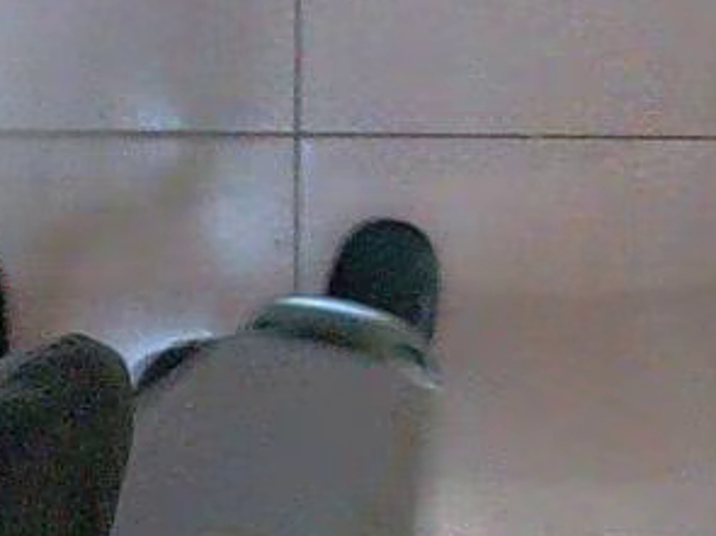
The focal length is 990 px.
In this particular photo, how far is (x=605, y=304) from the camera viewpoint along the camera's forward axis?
624 mm

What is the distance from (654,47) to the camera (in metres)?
0.607

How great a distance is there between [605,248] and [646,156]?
0.063 meters

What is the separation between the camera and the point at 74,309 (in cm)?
63.5

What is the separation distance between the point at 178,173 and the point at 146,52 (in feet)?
0.256

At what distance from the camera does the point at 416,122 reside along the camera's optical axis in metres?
0.617

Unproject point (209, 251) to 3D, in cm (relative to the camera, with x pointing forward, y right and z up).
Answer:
(63.0, -9.7, 1.0)

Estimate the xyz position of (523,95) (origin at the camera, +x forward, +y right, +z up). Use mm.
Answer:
(612, 101, 106)

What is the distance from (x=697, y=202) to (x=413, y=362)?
350 mm

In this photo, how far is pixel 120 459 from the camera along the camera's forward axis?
0.337ft

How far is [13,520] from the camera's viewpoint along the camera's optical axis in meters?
0.072

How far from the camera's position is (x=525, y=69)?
611 mm

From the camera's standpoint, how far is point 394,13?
610 millimetres

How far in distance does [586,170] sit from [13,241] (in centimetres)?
37.1

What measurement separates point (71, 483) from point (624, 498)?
60.0 cm

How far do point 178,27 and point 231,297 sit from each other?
0.567 feet

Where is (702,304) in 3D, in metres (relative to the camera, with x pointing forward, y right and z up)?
(0.623, 0.219, -0.024)

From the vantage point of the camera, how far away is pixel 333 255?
0.629 meters
